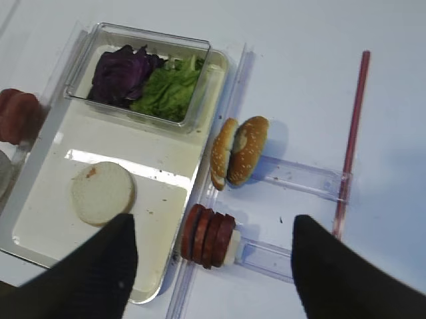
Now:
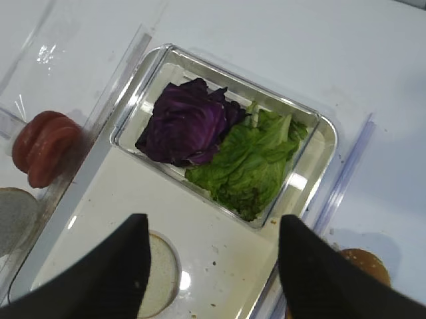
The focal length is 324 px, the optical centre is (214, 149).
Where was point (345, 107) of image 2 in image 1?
[233, 46]
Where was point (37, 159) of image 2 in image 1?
[7, 118]
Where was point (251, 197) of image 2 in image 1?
[176, 111]
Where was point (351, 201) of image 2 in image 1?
[248, 104]
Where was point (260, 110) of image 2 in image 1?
[175, 60]
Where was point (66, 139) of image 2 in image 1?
[29, 105]
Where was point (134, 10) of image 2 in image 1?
[71, 15]
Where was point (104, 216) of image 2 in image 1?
[67, 162]
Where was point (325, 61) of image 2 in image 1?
[215, 21]
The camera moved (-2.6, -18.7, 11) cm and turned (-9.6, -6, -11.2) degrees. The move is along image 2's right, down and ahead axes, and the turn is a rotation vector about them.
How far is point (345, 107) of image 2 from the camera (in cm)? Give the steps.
Match in image 1: (233, 46)
Lens distortion: small
With the camera's turn undone = (233, 46) rotated by (9.6, 6, 11.2) degrees = (297, -10)
Parallax in y = -10 - 107 = -117 px
Pixels from centre = -10 - 149 = -159 px
Depth = (focal length · move down - pixels from centre · move ahead) / parallax = (324 · (-18.7) - (-159) · 11) / (-117) = (-6058.8 - (-1749)) / (-117) = -4309.8 / (-117) = 36.8 cm
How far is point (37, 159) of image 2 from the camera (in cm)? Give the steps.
Match in image 1: (7, 118)
Lens distortion: small
With the camera's turn undone = (7, 118) rotated by (9.6, 6, 11.2) degrees = (60, 29)
Parallax in y = 29 - 159 = -130 px
Pixels from centre = 29 - 149 = -120 px
Depth = (focal length · move down - pixels from centre · move ahead) / parallax = (324 · (-18.7) - (-120) · 11) / (-130) = (-6058.8 - (-1320)) / (-130) = -4738.8 / (-130) = 36.5 cm
